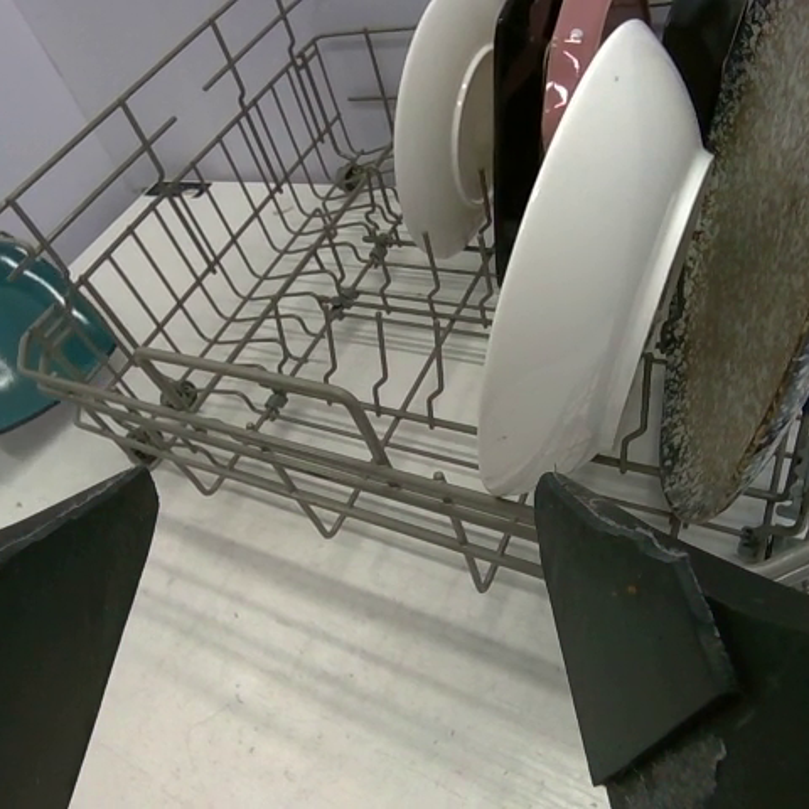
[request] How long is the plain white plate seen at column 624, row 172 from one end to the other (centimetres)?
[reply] around 15.8 centimeters
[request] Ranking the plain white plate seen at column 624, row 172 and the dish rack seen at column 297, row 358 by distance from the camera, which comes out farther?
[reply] the dish rack
